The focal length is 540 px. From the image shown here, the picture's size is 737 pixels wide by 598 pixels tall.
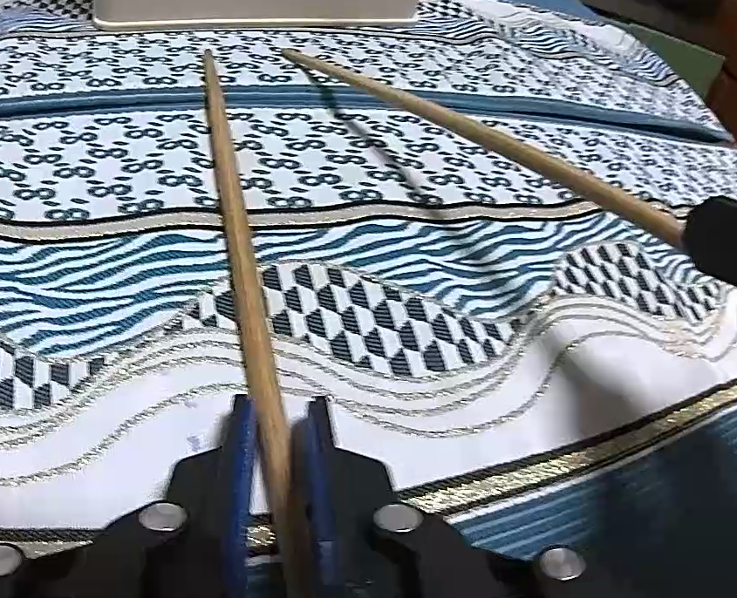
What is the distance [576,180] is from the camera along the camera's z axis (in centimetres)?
14.1

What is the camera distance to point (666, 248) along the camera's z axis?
225 mm

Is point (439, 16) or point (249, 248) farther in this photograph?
point (439, 16)

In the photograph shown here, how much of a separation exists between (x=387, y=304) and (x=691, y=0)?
1.175 metres

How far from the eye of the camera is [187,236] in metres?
0.157

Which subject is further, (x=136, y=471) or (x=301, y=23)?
(x=301, y=23)

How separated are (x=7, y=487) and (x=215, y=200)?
4.37 inches

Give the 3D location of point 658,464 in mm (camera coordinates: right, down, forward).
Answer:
(97, 54, 153)

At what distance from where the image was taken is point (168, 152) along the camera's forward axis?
17.9 centimetres

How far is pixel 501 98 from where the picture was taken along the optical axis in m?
0.260

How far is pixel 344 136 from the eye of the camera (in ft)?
0.691

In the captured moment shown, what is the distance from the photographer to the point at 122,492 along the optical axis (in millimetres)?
108

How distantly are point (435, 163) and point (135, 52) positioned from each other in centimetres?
14.6

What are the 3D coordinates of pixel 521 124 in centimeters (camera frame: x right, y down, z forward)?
(8.0, -8.7, 25.7)

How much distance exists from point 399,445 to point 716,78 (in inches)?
50.85

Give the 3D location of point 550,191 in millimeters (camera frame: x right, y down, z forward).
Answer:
(81, -46, 225)

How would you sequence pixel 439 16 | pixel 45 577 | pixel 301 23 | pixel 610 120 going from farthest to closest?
pixel 439 16
pixel 610 120
pixel 301 23
pixel 45 577

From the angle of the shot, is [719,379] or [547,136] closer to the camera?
[719,379]

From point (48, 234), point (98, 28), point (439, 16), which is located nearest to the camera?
point (48, 234)

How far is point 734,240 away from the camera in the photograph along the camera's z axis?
107 mm

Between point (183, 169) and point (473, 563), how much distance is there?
15.4 centimetres

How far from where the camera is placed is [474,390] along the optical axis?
0.152 meters

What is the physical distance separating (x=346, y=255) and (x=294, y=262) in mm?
17
